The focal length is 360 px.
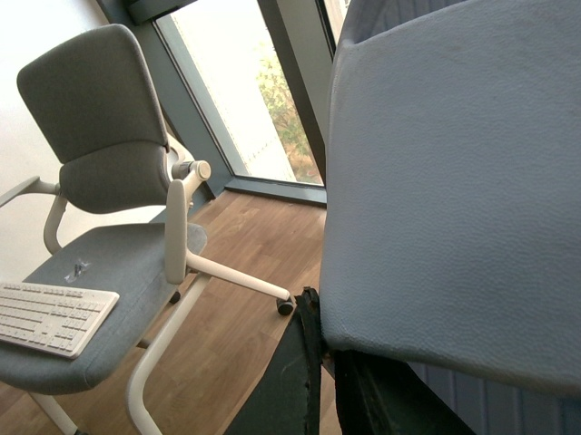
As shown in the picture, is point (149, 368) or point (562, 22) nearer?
point (562, 22)

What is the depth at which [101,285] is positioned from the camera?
71.5 cm

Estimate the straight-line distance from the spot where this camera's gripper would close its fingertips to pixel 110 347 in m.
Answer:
0.612

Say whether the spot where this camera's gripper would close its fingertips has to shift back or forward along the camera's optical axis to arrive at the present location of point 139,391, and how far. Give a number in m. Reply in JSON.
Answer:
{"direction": "forward", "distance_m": 0.543}

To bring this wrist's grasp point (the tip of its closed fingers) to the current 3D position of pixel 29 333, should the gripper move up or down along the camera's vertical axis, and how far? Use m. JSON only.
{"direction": "down", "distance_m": 0.181}

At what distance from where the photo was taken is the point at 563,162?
0.059 meters

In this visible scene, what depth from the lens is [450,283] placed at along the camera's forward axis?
0.208ft

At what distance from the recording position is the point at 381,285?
0.233ft

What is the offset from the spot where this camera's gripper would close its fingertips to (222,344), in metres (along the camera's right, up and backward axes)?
(-0.211, -0.346, -0.983)

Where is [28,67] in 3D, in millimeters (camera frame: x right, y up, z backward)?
(-623, 370, -855)

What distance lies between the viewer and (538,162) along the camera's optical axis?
60 millimetres

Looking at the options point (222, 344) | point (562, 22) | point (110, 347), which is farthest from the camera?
point (222, 344)

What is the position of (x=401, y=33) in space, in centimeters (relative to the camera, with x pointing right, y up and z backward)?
(2.6, 4.4, -8.4)

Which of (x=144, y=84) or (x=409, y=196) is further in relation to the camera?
(x=144, y=84)

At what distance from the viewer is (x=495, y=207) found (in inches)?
2.44

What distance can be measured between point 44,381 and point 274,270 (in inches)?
29.47

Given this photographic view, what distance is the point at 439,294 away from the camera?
64mm

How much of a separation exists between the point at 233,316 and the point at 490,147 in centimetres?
115.8

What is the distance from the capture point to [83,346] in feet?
1.941

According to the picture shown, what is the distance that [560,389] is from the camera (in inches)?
2.15

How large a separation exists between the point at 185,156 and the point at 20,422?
96.6cm

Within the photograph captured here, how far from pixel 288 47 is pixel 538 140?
3.063ft

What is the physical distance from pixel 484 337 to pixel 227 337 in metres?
1.114

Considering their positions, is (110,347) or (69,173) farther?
(69,173)

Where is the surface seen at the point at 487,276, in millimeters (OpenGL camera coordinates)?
(33, -9, -61)

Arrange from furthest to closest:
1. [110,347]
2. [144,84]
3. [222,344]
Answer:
[222,344] > [144,84] > [110,347]

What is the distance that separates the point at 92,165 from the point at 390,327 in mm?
934
